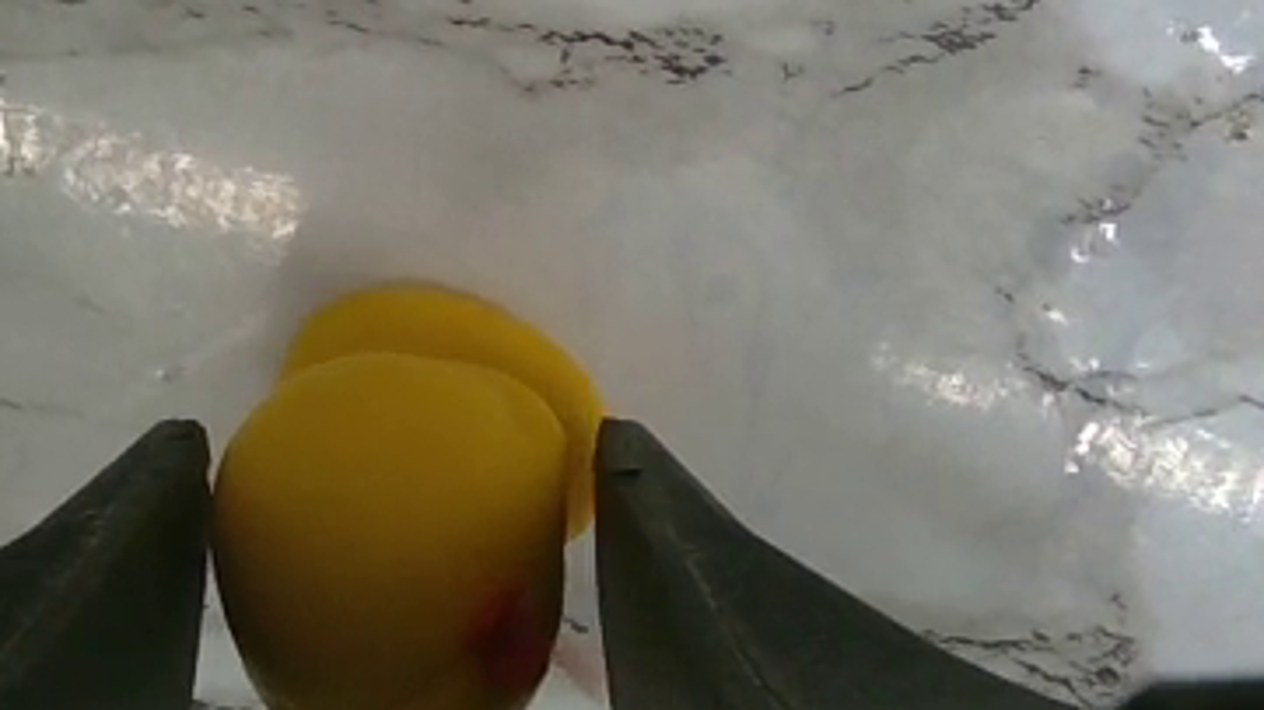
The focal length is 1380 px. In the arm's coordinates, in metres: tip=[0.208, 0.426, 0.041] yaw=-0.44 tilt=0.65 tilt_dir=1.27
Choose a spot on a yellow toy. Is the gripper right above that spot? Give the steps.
Yellow toy: at (379, 529)
Where the gripper would land: (401, 454)
Gap right in the picture ≈ 0.001 m
Gap up in the picture ≈ 0.002 m
Picture right, in the arm's axes = (cos(yaw), sin(yaw)) = (cos(-0.44), sin(-0.44)) = (0.905, -0.426)
Picture up, in the arm's axes = (-sin(yaw), cos(yaw)) = (0.426, 0.905)
Move = gap right * picture right + gap up * picture up = 0.001 * (0.905, -0.426) + 0.002 * (0.426, 0.905) = (0.002, 0.001) m
Goal = tip + move = (0.208, 0.426) + (0.002, 0.001) = (0.210, 0.427) m
Length of the move = sqrt(0.002^2 + 0.001^2) = 0.002 m
Lined up (within 0.02 m)? 0.002 < 0.02, so yes
